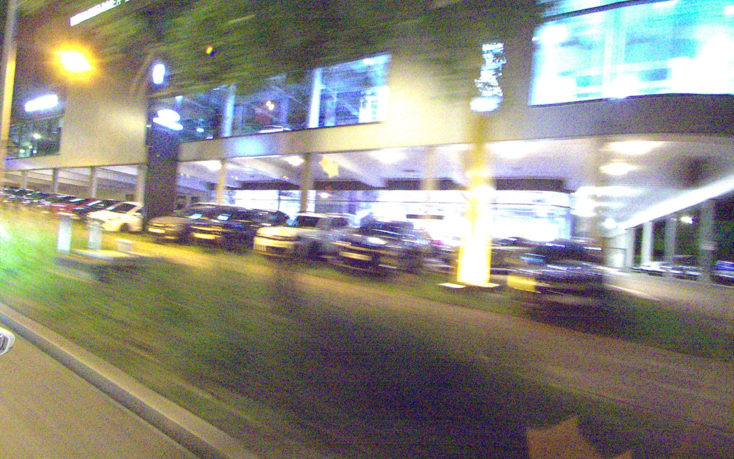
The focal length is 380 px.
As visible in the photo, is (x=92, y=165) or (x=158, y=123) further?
(x=92, y=165)

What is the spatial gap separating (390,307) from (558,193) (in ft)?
71.9

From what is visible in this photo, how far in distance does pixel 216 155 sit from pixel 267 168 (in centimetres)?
373

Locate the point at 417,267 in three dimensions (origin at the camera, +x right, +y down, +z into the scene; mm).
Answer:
(1623, 891, 12625)

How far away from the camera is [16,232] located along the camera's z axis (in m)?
7.77

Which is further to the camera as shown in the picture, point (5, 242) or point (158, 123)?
point (158, 123)

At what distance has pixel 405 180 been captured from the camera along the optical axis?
974 inches

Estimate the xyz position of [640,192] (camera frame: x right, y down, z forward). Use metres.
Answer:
(15.92, -2.69, 22.12)

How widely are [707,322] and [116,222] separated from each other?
2127 cm

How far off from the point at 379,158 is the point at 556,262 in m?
12.5

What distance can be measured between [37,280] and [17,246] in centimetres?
220

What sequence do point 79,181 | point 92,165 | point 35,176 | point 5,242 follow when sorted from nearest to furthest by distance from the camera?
point 5,242 → point 92,165 → point 35,176 → point 79,181

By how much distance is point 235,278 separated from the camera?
4.93m

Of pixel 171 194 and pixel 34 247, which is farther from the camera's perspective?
pixel 171 194

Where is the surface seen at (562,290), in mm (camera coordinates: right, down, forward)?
(3631, 918, 7086)

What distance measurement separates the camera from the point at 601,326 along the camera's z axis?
290 inches

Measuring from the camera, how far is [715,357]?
6038mm

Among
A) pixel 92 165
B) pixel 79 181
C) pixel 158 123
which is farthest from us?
pixel 79 181

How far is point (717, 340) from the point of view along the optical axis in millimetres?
6861

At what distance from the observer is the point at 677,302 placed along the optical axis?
10.6 metres

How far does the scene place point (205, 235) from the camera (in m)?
12.4

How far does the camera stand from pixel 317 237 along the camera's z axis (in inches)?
459

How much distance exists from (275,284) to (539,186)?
19920mm
